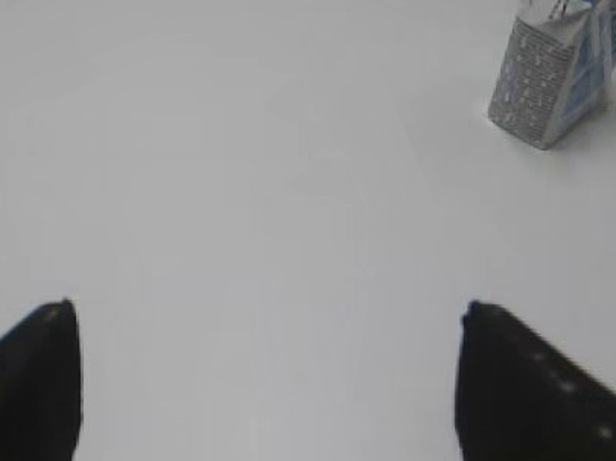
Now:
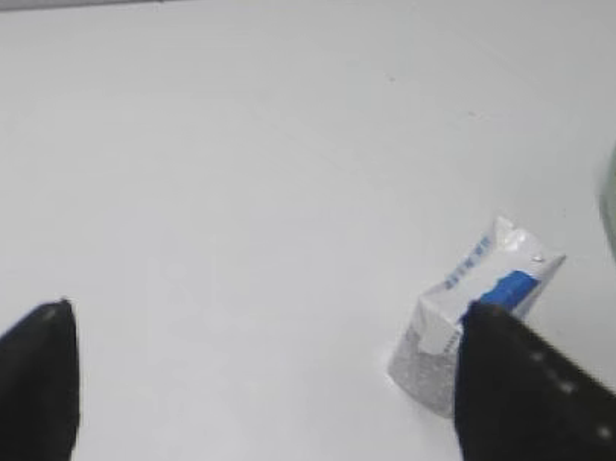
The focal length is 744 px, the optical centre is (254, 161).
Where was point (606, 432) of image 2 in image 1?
on the gripper
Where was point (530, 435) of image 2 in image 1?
on the gripper
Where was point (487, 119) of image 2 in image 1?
out of view
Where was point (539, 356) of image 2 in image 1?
on the gripper
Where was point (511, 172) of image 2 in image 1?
out of view
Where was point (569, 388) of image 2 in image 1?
on the gripper
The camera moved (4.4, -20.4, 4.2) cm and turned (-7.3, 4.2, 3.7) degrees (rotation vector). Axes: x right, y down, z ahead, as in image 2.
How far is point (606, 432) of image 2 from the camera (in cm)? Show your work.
In image 1: it moves with the camera, so can't triangulate
Estimated depth ≈ 8.1 cm
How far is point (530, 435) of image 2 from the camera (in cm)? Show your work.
In image 1: it moves with the camera, so can't triangulate
Estimated depth ≈ 9.2 cm
